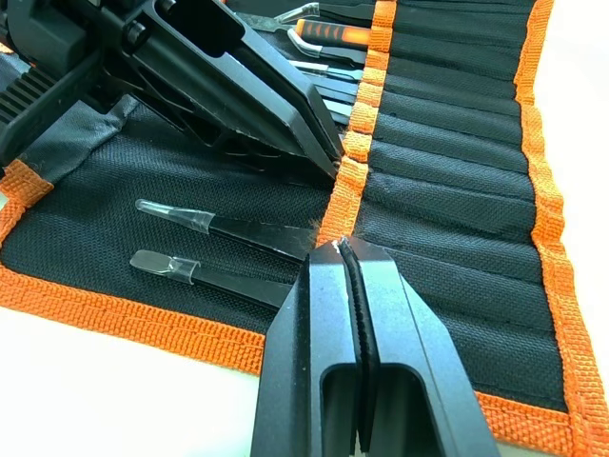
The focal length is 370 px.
Prompt: Straight-line distance, the point at column 339, row 248 to the point at column 88, row 356? Answer in centimetres.
Response: 7.5 cm

Prompt: closest to cam between the point at column 111, row 302 and the point at column 523, row 117?
Response: the point at column 111, row 302

Prompt: Determine whether the point at column 335, row 97 or the point at column 88, row 356 is closer to the camera.
Response: the point at column 88, row 356

Prompt: Is the camera more than 6 cm away from the point at column 339, row 248?
Response: yep

Prompt: Which one is farther, camera-wise: the point at column 213, row 279 or the point at column 445, row 353?
Response: the point at column 213, row 279

